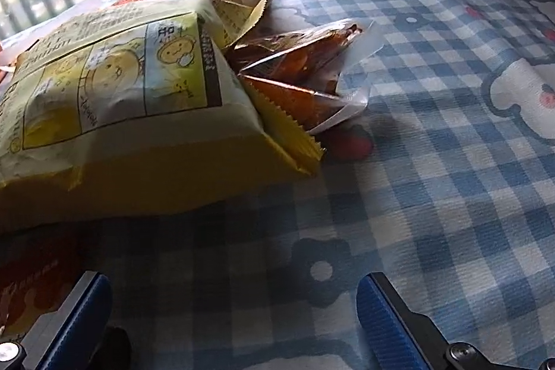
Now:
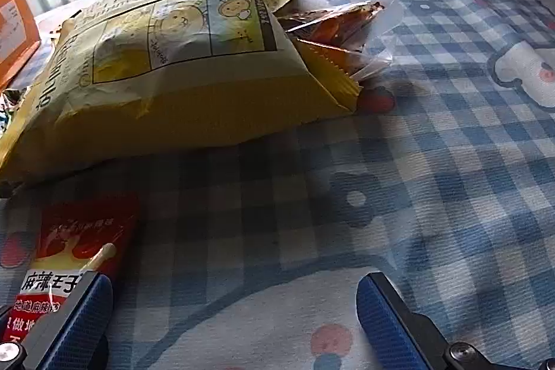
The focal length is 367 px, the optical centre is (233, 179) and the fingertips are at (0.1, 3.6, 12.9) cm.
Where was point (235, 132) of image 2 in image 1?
[179, 200]
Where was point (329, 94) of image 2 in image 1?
[286, 156]
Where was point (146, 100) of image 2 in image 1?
[78, 169]
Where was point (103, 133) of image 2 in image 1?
[38, 204]
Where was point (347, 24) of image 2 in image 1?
[318, 53]
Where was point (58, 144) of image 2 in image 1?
out of view
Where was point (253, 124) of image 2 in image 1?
[198, 193]
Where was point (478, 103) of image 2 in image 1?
[470, 140]
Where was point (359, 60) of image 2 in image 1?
[328, 104]
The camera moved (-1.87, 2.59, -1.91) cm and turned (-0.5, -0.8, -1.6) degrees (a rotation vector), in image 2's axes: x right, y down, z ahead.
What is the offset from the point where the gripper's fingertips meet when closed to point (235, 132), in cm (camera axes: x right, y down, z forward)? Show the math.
In image 1: (179, 200)
Lens distortion: small
With the camera's turn undone = (179, 200) rotated by (0.5, 0.8, 1.6) degrees = (184, 195)
Disparity in y = 195 - 132 = 63 px
Pixels from centre = 195 - 179 = 16 px
Depth = (focal length × move down - pixels from centre × move ahead) / disparity = (367 × 2.59 - 16 × (-1.91)) / 63 = (950.53 - (-30.56)) / 63 = 981.09 / 63 = 15.6 cm
Right of the camera = (x - centre x) × depth / focal length = (235 - 233) × 15.6 / 367 = 0.1 cm
Down from the camera = (y - centre y) × depth / focal length = (132 - 179) × 15.6 / 367 = -2.0 cm
From the fingertips = (right, down, depth) - fingertips = (0.1, -2.0, 15.6) - (0.1, 3.6, 12.9) = (0.0, -5.6, 2.7) cm
Would the fingertips close on that exact spot? no
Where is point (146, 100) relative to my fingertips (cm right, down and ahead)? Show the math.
In image 1: (78, 169)
Lens distortion: too large to triangulate
Depth by eye ≈ 14.3 cm
Right of the camera ≈ -3.5 cm
Down from the camera ≈ -3.2 cm
From the fingertips = (right, down, depth) - fingertips = (-3.5, -3.2, 14.3) - (0.1, 3.6, 12.9) = (-3.6, -6.8, 1.4) cm
Would the fingertips close on that exact spot? no
